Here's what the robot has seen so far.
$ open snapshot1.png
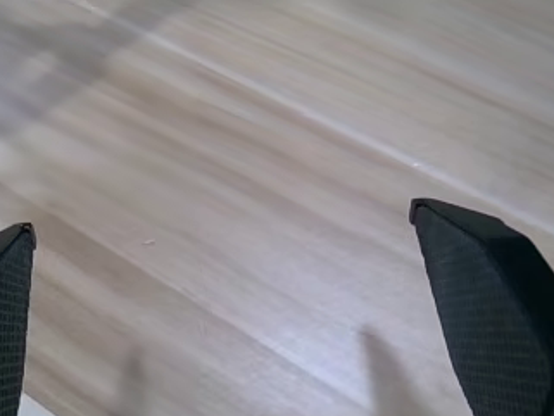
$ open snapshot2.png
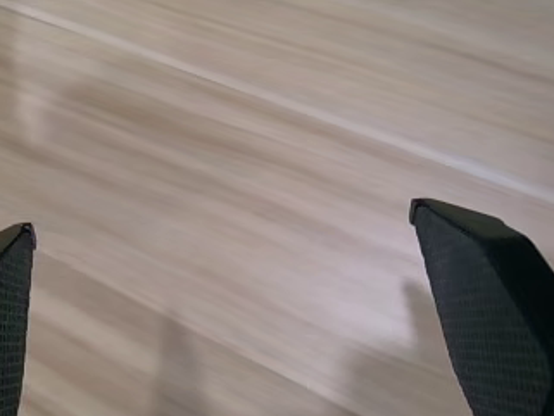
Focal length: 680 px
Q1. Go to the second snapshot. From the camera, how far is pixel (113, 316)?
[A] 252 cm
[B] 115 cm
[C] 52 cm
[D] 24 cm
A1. [D]

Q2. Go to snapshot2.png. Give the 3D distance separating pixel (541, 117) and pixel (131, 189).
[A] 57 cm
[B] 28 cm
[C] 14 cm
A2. [C]

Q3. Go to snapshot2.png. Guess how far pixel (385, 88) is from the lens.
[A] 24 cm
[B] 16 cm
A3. [A]

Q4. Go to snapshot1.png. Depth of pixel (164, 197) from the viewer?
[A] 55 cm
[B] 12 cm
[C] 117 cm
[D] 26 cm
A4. [D]

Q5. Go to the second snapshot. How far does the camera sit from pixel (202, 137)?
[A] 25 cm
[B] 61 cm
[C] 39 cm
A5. [A]

